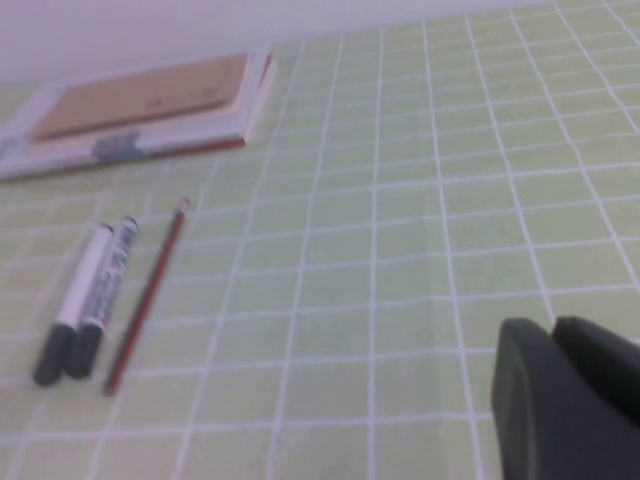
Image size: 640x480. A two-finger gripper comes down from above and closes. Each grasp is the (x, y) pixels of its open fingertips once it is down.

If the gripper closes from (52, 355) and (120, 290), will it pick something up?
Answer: No

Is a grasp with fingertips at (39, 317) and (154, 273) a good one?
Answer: Yes

